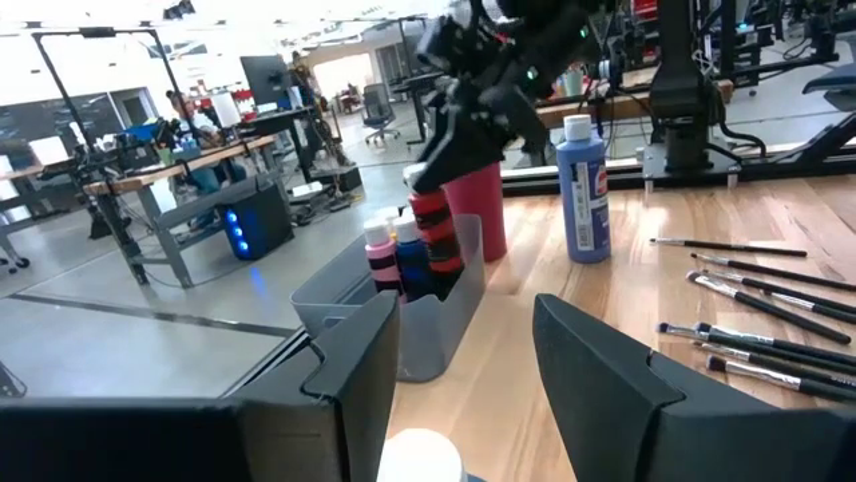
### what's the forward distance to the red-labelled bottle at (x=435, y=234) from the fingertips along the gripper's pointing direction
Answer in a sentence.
Along the tool axis, the red-labelled bottle at (x=435, y=234) sits beyond the tool tip by 28.4 centimetres.

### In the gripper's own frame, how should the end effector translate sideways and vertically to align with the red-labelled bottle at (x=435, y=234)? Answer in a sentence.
The alignment correction needed for the red-labelled bottle at (x=435, y=234) in the gripper frame is 0.7 centimetres to the left and 7.3 centimetres down.

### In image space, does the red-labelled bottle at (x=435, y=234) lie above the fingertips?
Yes.

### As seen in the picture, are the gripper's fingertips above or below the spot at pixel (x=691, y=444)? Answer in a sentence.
The gripper's fingertips appear above the spot at pixel (x=691, y=444) in the picture.

